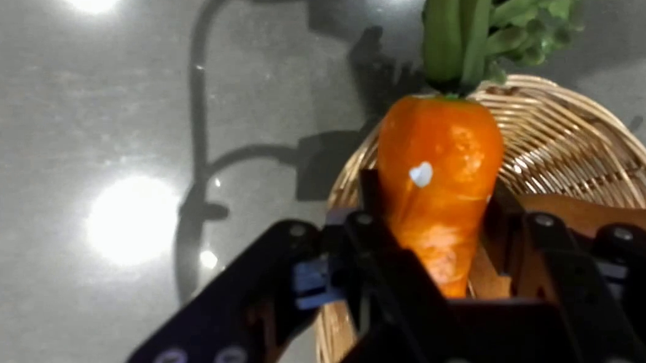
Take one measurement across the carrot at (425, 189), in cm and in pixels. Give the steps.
True size ≈ 3.5 cm
Edges: (379, 176), (486, 206)
Apparent size = √((486 − 379)² + (206 − 176)²) = 111 px
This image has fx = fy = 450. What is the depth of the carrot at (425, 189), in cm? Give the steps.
Distance = focal length × true size / apparent size = 450 × 3.5 / 111 = 14.2 cm
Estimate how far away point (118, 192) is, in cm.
20.1
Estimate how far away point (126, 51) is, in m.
0.197
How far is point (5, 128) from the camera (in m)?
0.191
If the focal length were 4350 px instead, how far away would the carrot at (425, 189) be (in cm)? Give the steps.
Distance = focal length × true size / apparent size = 4350 × 3.5 / 111 = 137.2 cm
